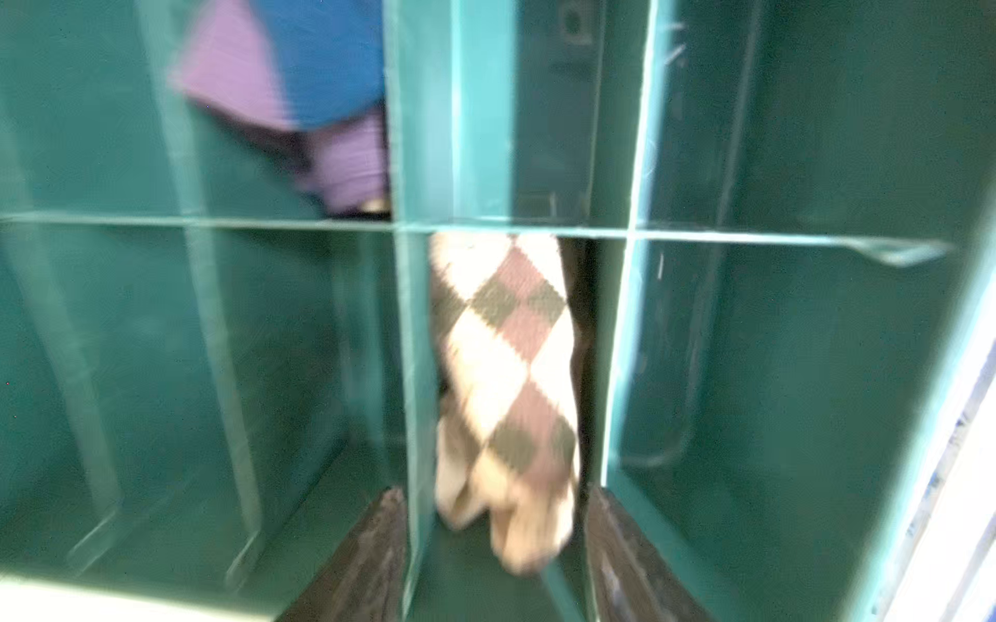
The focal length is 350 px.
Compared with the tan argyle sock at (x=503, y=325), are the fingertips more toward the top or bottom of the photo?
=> bottom
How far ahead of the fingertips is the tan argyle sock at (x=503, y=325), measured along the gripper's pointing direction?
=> 3.5cm
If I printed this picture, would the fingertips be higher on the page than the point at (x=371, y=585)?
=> yes
